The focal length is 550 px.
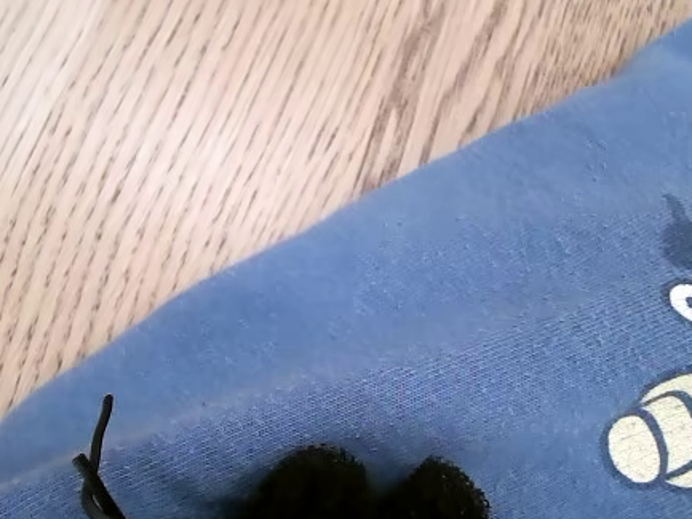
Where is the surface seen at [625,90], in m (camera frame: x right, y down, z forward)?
(0.058, -0.035, 0.115)

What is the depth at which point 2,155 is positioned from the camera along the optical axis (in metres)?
0.103

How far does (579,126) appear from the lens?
111 millimetres

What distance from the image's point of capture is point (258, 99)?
0.115 meters

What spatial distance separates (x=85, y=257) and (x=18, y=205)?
1.5 centimetres

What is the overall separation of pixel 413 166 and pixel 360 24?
3.3cm

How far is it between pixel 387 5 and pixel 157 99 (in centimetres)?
5.4

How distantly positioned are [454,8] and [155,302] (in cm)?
9.1

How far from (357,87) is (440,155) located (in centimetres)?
2.3

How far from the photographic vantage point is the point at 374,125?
11.9 cm

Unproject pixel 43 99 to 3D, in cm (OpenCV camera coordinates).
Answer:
(-5.6, -2.9, 10.5)

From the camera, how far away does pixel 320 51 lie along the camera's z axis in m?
0.119

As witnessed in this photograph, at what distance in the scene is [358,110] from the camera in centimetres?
11.9

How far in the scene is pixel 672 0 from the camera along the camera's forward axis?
5.53 inches

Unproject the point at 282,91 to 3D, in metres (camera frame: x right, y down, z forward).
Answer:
(-0.013, -0.034, 0.116)

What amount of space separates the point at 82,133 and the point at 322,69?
0.160ft

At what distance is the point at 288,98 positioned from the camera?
11.6cm

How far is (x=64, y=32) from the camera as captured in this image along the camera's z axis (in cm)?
10.8
